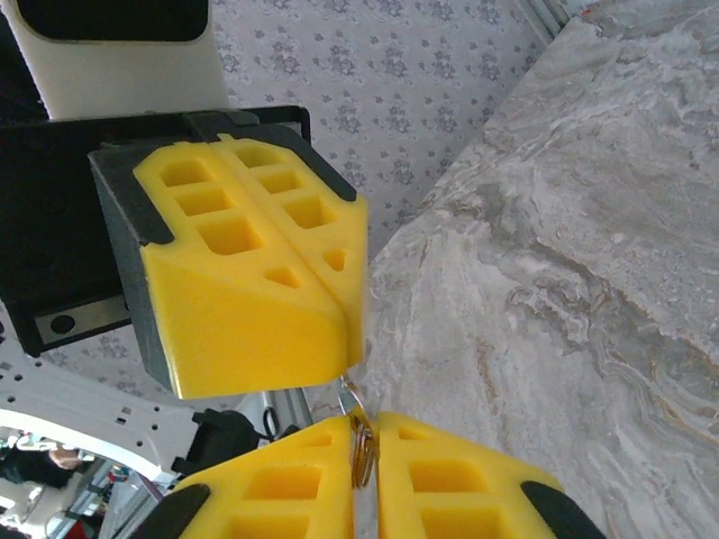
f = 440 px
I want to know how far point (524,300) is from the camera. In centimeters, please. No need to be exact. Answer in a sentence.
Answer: Its depth is about 42cm.
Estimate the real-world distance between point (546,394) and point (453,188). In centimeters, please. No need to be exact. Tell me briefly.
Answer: 38cm or so.
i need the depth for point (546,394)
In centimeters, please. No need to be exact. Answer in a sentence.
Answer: The camera is 34cm from point (546,394).
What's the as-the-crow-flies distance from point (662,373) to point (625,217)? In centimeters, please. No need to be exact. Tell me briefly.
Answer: Roughly 15cm.
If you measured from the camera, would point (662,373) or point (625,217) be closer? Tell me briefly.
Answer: Going with point (662,373).
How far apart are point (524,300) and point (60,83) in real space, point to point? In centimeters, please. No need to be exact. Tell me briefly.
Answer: Best guess: 39cm.
